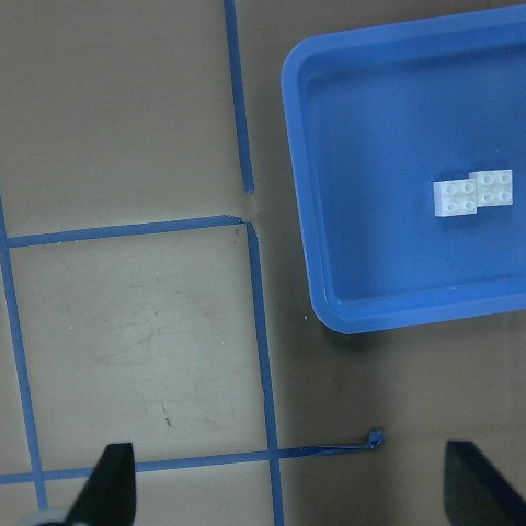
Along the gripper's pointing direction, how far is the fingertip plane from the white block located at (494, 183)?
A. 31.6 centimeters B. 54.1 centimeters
A
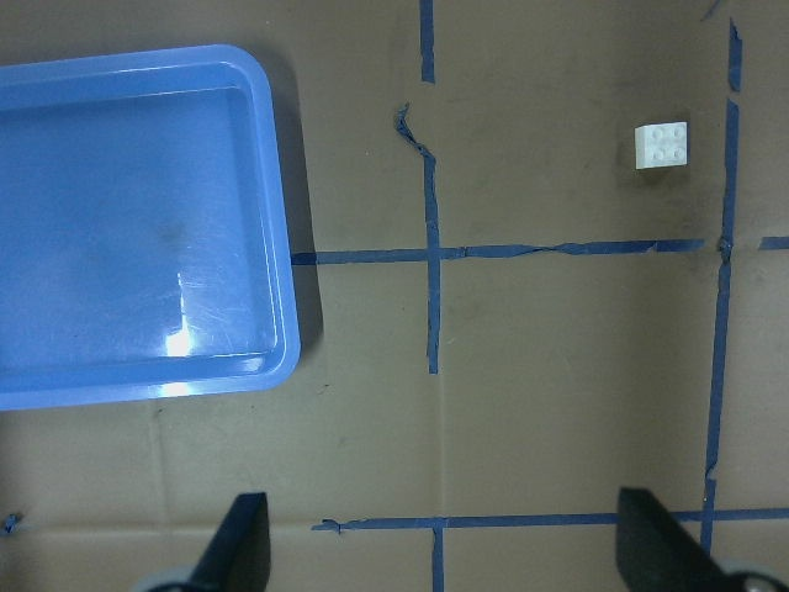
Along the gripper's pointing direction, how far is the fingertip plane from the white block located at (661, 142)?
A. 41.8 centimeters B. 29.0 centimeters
B
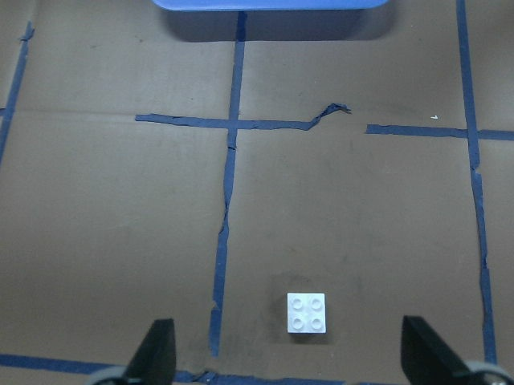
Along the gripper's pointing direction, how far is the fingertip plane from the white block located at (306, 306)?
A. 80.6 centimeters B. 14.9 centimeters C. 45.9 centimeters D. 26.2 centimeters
B
